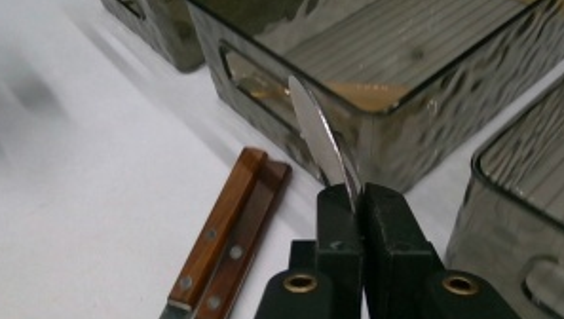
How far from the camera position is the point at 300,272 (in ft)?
0.234

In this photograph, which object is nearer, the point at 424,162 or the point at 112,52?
the point at 424,162

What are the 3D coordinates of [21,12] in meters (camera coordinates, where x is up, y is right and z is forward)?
(0.139, -0.245, 0.420)

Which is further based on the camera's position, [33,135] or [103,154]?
[33,135]

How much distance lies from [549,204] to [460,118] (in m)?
0.065

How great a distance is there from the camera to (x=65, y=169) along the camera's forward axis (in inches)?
10.74

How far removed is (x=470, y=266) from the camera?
0.170 m

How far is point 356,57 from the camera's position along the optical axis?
30.5 centimetres

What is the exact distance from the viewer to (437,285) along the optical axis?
2.53 inches

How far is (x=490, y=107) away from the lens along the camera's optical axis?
0.234 metres

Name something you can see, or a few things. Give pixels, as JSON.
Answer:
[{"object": "thin metal blade", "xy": [321, 145]}]

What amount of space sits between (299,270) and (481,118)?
20.2 centimetres

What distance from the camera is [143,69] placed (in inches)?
13.13

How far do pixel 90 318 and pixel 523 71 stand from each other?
27.1cm

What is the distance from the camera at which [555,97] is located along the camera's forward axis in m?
0.165

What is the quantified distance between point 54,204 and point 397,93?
0.717 ft

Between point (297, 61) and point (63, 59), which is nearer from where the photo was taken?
point (297, 61)

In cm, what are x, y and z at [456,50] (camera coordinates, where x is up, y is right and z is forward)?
(7.9, 12.7, 29.6)
